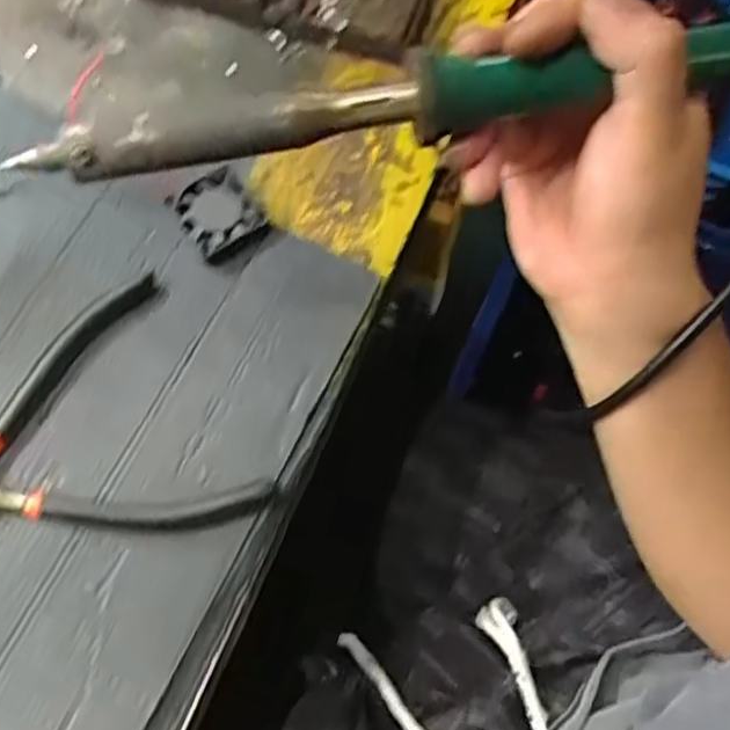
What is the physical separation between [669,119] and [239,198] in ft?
0.682

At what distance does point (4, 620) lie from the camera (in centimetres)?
33.4

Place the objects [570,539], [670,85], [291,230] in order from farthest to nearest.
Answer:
[570,539] > [291,230] > [670,85]

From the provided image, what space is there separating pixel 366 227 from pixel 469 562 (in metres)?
0.212

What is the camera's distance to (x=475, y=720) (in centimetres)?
41.3

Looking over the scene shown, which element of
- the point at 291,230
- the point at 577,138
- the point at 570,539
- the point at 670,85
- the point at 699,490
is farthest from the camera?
the point at 570,539

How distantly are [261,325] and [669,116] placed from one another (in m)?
0.201

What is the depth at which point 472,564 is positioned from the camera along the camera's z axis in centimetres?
47.9

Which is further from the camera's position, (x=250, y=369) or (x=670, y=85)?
(x=250, y=369)

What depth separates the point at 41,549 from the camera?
1.124 ft

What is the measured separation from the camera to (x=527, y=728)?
0.415 m

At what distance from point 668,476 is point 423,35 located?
0.293 metres

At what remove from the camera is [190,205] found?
15.65 inches

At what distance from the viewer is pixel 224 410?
0.371 m

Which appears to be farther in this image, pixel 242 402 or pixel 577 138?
pixel 242 402

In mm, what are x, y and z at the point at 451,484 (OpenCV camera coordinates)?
(55, 77, 511)

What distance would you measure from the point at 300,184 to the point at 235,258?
0.056m

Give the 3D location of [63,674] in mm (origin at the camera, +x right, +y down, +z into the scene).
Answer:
(-125, 128, 329)

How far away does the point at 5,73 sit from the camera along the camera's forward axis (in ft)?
1.447

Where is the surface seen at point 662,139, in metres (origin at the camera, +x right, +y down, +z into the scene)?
(0.102, -0.077, 0.277)

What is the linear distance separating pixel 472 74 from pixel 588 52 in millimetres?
38

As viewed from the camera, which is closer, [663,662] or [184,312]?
[184,312]

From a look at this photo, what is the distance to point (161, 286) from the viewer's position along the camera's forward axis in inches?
15.43
